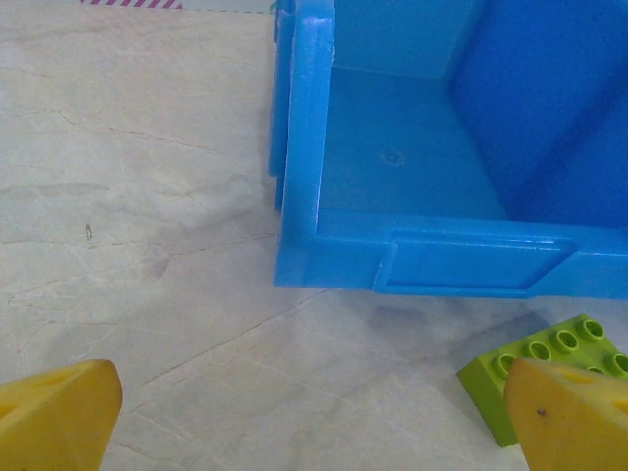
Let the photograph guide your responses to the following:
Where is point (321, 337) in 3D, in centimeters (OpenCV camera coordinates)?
(0.6, 4.3, 16.7)

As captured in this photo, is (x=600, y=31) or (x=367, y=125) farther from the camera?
(x=367, y=125)

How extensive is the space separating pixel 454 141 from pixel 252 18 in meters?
0.226

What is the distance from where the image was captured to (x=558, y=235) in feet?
0.478

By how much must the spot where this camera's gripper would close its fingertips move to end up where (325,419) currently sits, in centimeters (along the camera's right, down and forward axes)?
(0.6, 3.4, 5.3)

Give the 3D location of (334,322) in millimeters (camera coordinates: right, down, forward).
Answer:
(11, 38, 172)

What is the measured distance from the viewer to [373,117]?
0.272 metres

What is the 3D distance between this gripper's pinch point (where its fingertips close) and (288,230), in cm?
5.3

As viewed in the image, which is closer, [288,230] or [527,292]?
[288,230]

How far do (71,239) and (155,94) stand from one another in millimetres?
127

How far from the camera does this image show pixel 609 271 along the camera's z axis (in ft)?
0.501

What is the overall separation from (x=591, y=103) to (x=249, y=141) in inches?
7.18

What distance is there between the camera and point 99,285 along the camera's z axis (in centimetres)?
16.6

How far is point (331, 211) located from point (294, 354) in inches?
2.52

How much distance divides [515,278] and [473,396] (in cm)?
5.2

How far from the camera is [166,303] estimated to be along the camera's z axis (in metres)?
0.166

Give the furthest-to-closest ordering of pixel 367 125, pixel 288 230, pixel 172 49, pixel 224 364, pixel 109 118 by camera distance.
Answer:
pixel 172 49 → pixel 367 125 → pixel 109 118 → pixel 224 364 → pixel 288 230

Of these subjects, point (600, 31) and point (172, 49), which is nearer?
point (600, 31)

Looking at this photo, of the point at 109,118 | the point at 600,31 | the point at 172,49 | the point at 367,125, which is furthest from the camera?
the point at 172,49

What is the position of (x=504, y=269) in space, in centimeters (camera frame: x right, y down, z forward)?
(7.9, 1.3, 15.3)

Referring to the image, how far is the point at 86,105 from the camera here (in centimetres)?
24.2

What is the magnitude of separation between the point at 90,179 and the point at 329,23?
15.7cm

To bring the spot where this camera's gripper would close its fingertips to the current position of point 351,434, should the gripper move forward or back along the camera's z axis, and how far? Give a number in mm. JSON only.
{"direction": "forward", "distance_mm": 51}

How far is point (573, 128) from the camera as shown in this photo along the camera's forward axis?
7.54 inches

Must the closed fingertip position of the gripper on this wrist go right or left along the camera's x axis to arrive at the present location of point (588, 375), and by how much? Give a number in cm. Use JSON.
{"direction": "right", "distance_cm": 5.8}

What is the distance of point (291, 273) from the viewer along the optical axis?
0.476 feet

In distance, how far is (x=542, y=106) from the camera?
0.210m
